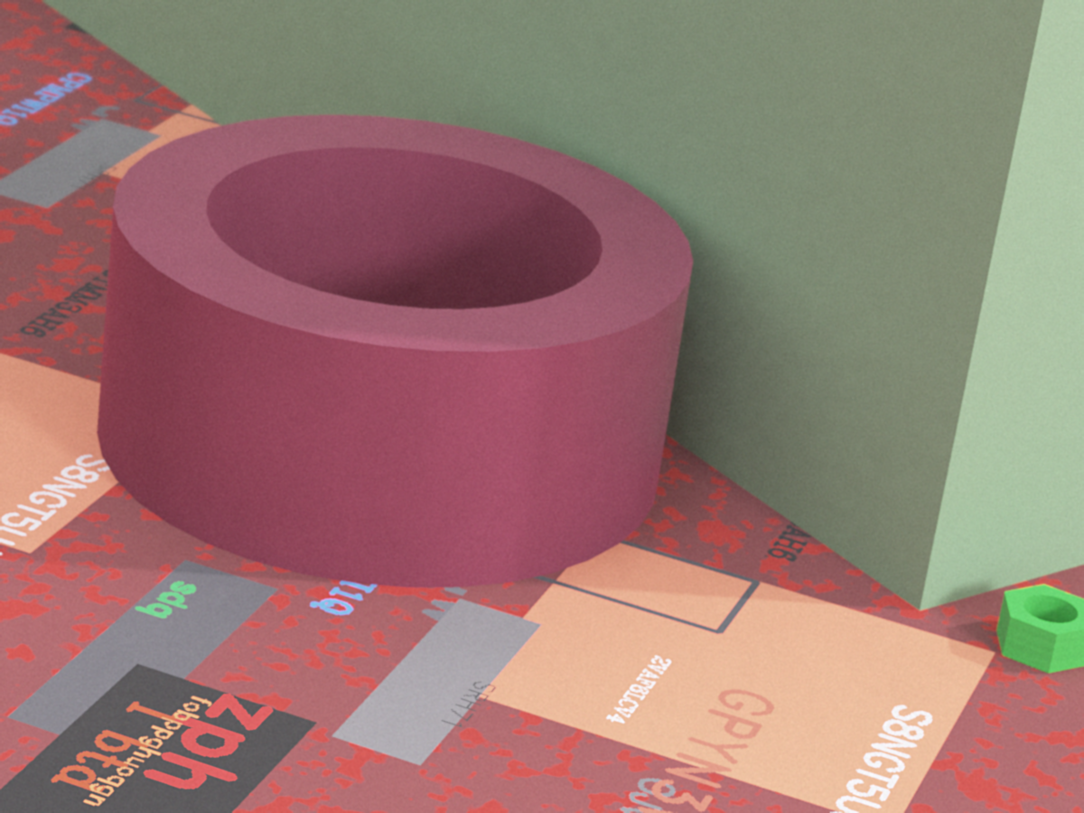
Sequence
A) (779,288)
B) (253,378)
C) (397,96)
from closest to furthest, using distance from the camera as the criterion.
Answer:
(253,378)
(779,288)
(397,96)

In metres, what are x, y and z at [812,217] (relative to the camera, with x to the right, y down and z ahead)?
(0.051, -0.036, 0.607)

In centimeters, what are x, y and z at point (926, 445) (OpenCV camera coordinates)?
(7.1, 0.7, 59.2)

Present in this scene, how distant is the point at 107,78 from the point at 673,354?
9.42 inches

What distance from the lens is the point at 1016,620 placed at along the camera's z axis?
58.6 centimetres

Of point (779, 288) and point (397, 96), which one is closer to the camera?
point (779, 288)

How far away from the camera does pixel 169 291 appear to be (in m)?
0.579

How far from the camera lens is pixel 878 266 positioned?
23.39 inches

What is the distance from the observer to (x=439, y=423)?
0.571 metres

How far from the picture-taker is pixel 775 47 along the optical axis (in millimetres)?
607

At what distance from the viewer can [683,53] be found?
0.629 metres

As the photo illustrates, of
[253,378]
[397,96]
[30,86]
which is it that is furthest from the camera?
[30,86]

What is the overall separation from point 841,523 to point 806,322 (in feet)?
0.128

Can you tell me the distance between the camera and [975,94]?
56.6 cm

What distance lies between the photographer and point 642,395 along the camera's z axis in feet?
1.957

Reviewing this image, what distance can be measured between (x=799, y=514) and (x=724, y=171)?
2.69 inches

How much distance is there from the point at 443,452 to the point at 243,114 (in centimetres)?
21.5

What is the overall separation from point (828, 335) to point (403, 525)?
0.301 feet

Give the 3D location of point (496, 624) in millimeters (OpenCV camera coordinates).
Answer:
(-8, 39, 577)

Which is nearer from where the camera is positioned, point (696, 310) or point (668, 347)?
point (668, 347)

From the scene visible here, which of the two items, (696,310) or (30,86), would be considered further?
(30,86)

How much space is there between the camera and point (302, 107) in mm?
745

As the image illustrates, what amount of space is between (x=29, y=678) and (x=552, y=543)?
105mm
